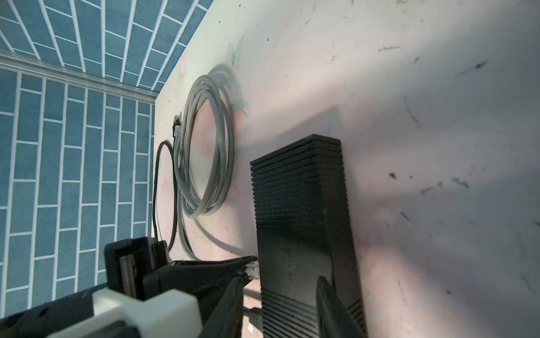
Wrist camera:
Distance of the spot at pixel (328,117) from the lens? From the viewpoint of this photo, the spot at pixel (328,117) is 134 mm away.
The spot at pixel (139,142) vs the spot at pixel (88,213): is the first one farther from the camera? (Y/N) Y.
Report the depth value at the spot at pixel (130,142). In camera coordinates, the spot at pixel (130,142) has a depth of 657 mm.
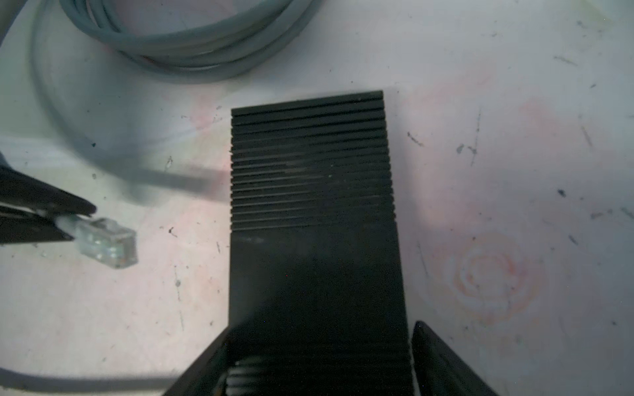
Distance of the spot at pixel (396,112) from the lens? From the viewpoint of this photo, the spot at pixel (396,112) is 119 mm away.
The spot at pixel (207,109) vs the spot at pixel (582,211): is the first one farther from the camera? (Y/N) Y.
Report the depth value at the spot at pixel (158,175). In camera coordinates, the spot at pixel (158,175) has a depth of 129 mm.
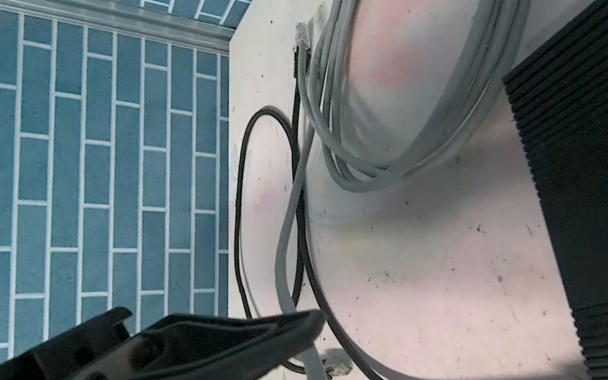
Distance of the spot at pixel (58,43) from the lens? From the viewpoint of this photo, the spot at pixel (58,43) is 677 mm away.
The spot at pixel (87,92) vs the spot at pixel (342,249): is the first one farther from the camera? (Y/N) Y.
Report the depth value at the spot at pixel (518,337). In camera coordinates, the spot at pixel (518,337) has a depth of 186 mm.
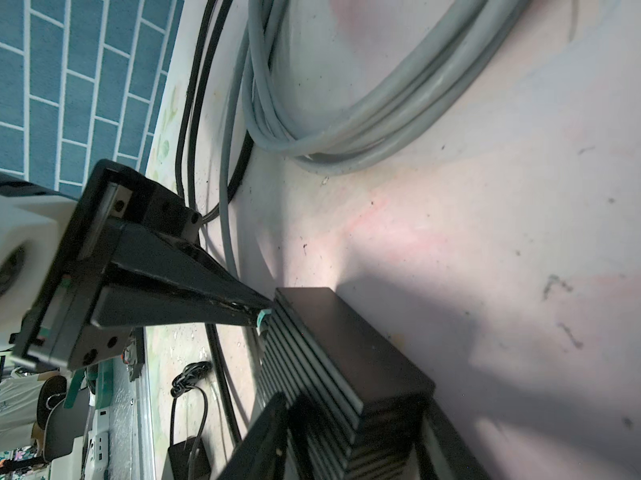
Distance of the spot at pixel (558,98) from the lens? From the viewpoint of this photo, the spot at pixel (558,98) is 69 mm away.
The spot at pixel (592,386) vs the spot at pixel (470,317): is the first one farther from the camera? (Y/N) N.
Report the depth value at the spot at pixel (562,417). In camera coordinates, the spot at pixel (562,417) has a depth of 62 mm.
